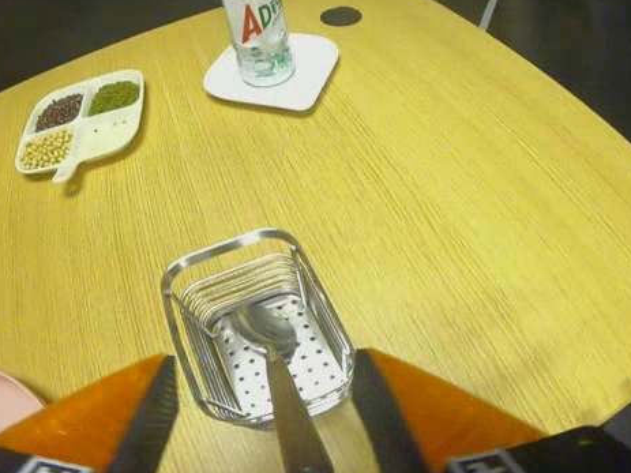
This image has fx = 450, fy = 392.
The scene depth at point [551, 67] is 57.9 centimetres.
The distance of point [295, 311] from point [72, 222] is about 23.0 centimetres.
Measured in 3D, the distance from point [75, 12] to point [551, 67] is 73.0 centimetres.
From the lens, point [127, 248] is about 34.2 centimetres away.
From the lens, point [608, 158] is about 32.7 centimetres away.
